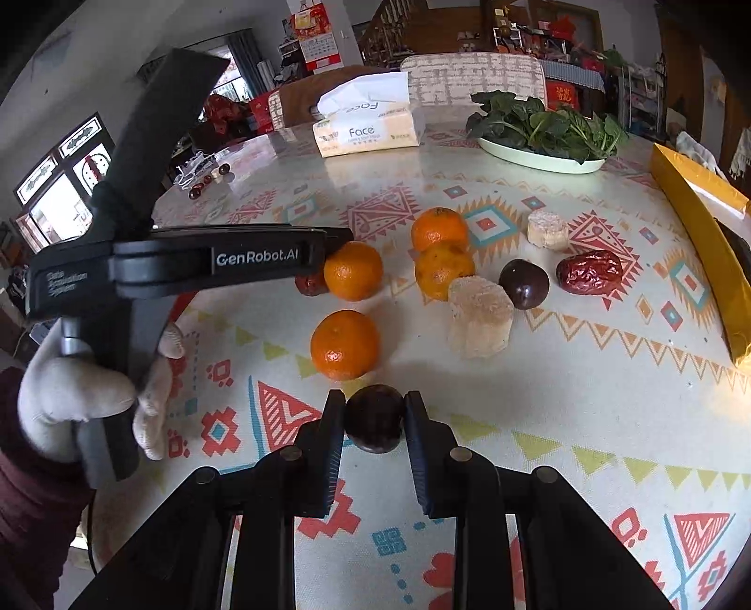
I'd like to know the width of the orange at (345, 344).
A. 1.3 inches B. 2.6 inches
A.
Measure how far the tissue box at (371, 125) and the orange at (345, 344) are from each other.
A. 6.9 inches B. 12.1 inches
B.
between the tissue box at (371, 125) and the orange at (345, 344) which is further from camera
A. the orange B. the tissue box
B.
